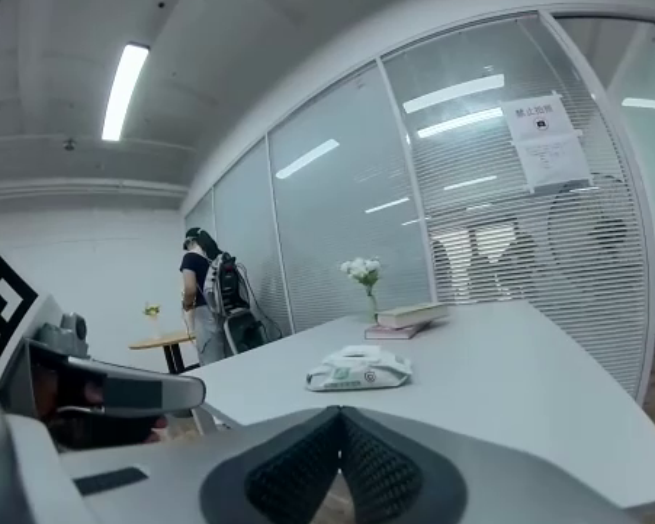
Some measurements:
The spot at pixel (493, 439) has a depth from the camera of 0.15 m.
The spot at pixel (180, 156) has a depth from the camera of 3.27 m.
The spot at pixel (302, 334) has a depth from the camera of 0.97 m.
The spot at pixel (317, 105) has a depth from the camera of 1.58 m.
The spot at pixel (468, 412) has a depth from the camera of 0.21 m.
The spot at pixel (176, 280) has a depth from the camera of 3.15 m.
